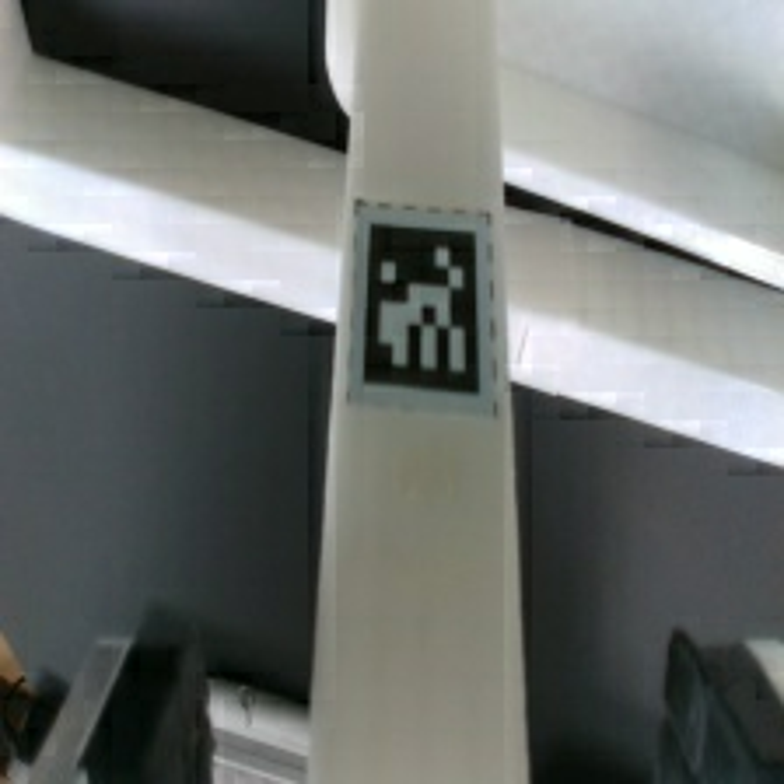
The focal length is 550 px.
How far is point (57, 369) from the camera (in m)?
0.29
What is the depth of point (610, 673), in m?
0.34
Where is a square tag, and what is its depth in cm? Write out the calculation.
Position in the image: (421, 337)
Edge pixels: (355, 308), (491, 308)
Size in the image = 491 − 355 = 136 px
Actual size ≈ 2.6 cm
Distance = focal length × actual size / size in the image = 550 × 2.6 / 136 = 10.5 cm
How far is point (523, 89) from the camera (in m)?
0.18
